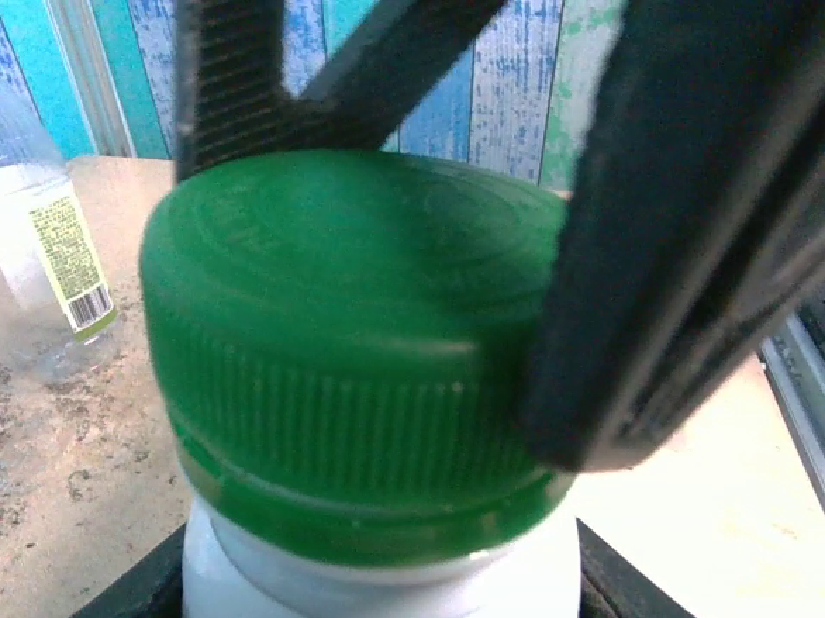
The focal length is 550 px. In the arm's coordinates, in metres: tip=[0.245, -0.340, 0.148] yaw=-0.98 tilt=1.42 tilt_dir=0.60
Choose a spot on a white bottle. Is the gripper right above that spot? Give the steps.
White bottle: pixel (375, 598)
Spot straight below the gripper: (380, 529)
Gap right in the image ~ 0.001 m
Gap up in the image ~ -0.029 m
Image right, in the arm's axes = (cos(yaw), sin(yaw)) = (cos(-0.98), sin(-0.98)) = (0.557, -0.830)
Image up, in the arm's axes = (-sin(yaw), cos(yaw)) = (0.830, 0.557)
Move = gap right * image right + gap up * image up = 0.001 * (0.557, -0.830) + (-0.029) * (0.830, 0.557) = (-0.024, -0.017) m
Target = tip + move = (0.245, -0.340) + (-0.024, -0.017) = (0.221, -0.357) m
Length of the move = sqrt((-0.024)**2 + (-0.017)**2) = 0.029 m
Lined up (within 0.02 m)? 0.029 >= 0.02, so no
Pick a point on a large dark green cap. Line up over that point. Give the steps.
Large dark green cap: pixel (345, 324)
Spot straight below the gripper: (380, 529)
Gap right in the image ~ 0.001 m
Gap up in the image ~ -0.027 m, after correcting for the viewing angle (in raw pixels, the point is above the landing spot)
Image right, in the arm's axes = (cos(yaw), sin(yaw)) = (cos(-0.98), sin(-0.98)) = (0.557, -0.830)
Image up, in the arm's axes = (-sin(yaw), cos(yaw)) = (0.830, 0.557)
Move = gap right * image right + gap up * image up = 0.001 * (0.557, -0.830) + (-0.027) * (0.830, 0.557) = (-0.022, -0.016) m
Target = tip + move = (0.245, -0.340) + (-0.022, -0.016) = (0.223, -0.356) m
Length of the move = sqrt((-0.022)**2 + (-0.016)**2) = 0.027 m
Already lined up (within 0.02 m)? 0.027 >= 0.02, so no
